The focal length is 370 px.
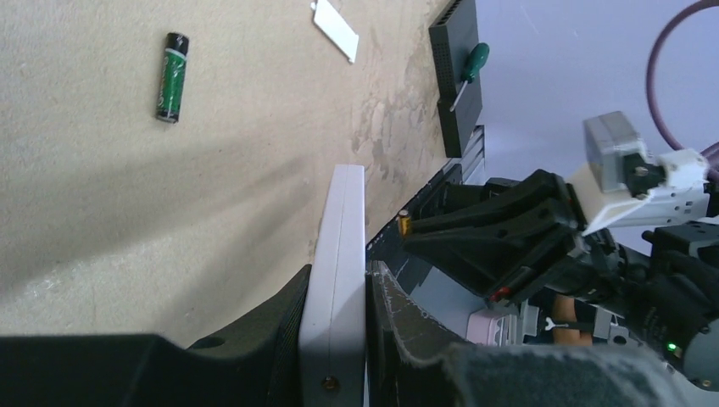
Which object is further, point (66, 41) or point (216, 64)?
point (216, 64)

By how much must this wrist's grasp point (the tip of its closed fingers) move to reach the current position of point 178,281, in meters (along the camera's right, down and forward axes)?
(-0.094, 0.016, 0.049)

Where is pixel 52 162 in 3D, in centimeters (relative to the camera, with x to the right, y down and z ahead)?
(-12.5, -1.8, 14.4)

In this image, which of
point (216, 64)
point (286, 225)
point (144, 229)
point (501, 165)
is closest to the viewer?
point (144, 229)

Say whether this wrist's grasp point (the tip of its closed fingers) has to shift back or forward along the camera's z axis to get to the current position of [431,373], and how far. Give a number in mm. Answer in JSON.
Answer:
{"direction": "back", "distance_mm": 105}

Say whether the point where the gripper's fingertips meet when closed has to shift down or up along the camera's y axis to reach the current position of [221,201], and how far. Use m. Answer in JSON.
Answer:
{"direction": "up", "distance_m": 0.027}

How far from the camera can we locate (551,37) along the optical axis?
64.9cm

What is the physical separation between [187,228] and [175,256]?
0.053 ft

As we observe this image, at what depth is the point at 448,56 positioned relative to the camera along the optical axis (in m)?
0.494

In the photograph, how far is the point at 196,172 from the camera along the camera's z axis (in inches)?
7.91

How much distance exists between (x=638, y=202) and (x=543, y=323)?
4.453ft

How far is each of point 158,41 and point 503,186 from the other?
420mm

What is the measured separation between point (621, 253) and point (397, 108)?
0.259 metres

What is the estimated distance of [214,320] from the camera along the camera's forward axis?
220mm

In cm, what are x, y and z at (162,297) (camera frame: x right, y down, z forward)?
(-10.6, 4.7, 18.9)

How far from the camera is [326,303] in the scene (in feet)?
0.357

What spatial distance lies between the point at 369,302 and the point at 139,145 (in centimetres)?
13.9

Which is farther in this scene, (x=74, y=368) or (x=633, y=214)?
(x=633, y=214)

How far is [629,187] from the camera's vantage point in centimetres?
22.9

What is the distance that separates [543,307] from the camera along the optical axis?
1441 millimetres

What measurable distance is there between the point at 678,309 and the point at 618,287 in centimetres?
4.6

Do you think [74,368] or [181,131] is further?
[181,131]

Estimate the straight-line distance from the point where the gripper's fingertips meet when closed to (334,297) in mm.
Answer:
37

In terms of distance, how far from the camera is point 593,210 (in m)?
0.247

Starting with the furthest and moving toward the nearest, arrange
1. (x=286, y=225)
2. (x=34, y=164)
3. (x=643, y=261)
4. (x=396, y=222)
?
(x=396, y=222), (x=643, y=261), (x=286, y=225), (x=34, y=164)

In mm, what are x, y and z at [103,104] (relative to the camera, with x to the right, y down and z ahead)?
(-115, -45, 158)

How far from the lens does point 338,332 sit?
0.324ft
